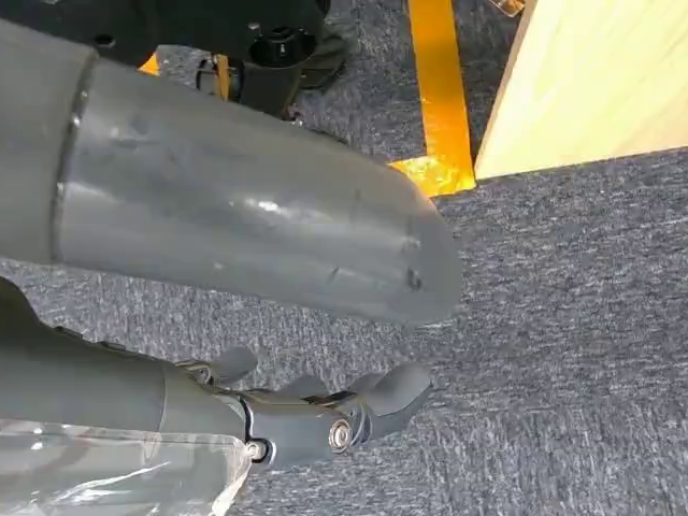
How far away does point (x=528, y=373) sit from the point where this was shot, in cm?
approx. 64.8 centimetres
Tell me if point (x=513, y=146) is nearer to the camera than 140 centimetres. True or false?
true
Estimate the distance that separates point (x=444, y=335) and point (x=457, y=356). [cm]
approx. 3.3 centimetres
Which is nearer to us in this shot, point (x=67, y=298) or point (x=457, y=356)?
point (x=457, y=356)
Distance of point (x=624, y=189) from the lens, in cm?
approx. 65.7 centimetres
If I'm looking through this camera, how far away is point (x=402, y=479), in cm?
approx. 65.6 centimetres
